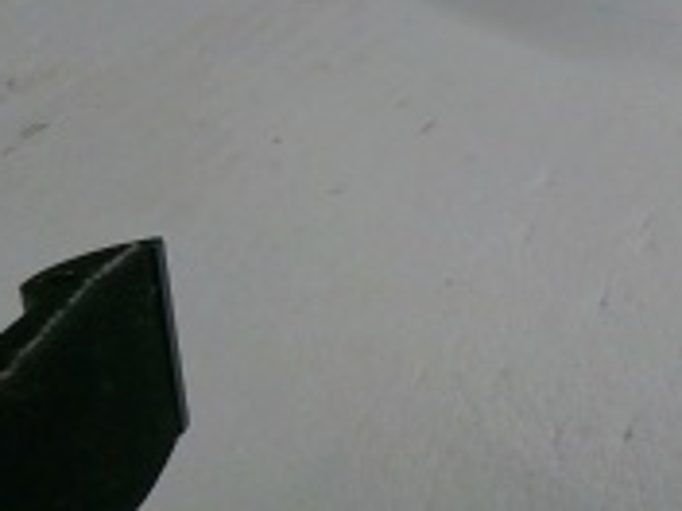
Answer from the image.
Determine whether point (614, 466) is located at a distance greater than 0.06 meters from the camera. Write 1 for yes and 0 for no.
1
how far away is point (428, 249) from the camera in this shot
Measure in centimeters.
20.6 centimeters
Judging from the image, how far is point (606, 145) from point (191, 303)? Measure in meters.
0.114 meters
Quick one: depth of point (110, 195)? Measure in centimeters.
24.9 centimeters
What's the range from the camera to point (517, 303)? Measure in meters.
0.188 meters
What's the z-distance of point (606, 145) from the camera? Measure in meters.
0.217 meters
